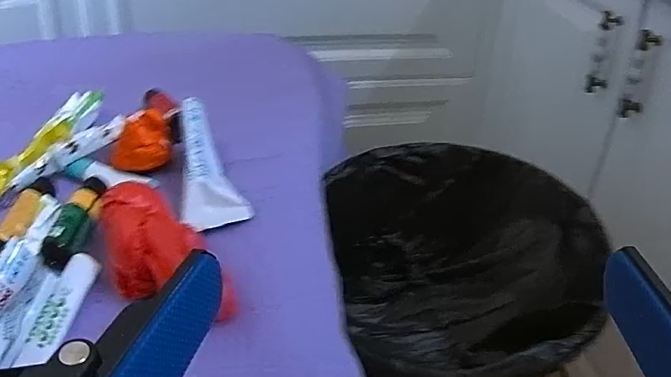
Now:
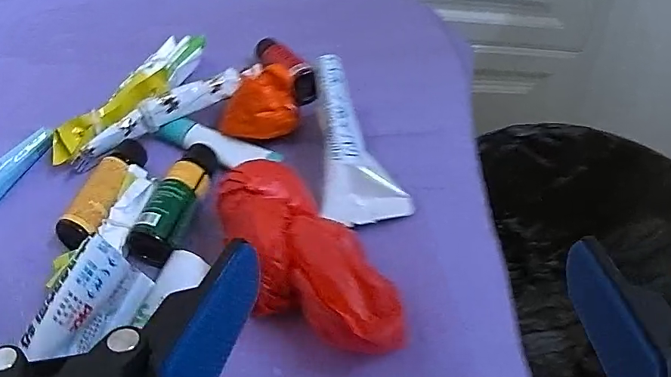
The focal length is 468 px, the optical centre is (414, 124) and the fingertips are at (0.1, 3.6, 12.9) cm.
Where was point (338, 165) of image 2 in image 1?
[192, 184]
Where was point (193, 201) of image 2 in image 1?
[87, 218]
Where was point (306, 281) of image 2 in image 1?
[156, 264]
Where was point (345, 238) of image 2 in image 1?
[190, 234]
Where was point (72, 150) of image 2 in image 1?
[0, 188]
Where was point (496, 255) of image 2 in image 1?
[324, 247]
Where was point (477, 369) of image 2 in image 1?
[294, 333]
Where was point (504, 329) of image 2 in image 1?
[325, 303]
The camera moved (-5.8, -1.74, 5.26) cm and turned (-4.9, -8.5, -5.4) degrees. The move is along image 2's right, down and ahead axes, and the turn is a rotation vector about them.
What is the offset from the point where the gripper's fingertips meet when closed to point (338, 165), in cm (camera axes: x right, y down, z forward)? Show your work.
Same point in image 1: (192, 184)
Lens distortion: too large to triangulate
Depth by eye ≈ 21.8 cm
Right of the camera = (x - centre x) * depth / focal length = (338 - 414) * 21.8 / 468 = -3.5 cm
Down from the camera = (y - centre y) * depth / focal length = (165 - 124) * 21.8 / 468 = 1.9 cm
From the fingertips = (right, down, depth) - fingertips = (-3.5, 1.9, 21.8) - (0.1, 3.6, 12.9) = (-3.6, -1.7, 8.9) cm
Would the fingertips close on that exact spot? no
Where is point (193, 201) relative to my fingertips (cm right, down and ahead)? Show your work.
Same point in image 1: (87, 218)
Lens distortion: too large to triangulate
Depth by eye ≈ 20.1 cm
Right of the camera ≈ -10.4 cm
Down from the camera ≈ 3.6 cm
From the fingertips = (right, down, depth) - fingertips = (-10.4, 3.6, 20.1) - (0.1, 3.6, 12.9) = (-10.5, 0.0, 7.2) cm
Would the fingertips close on that exact spot? no
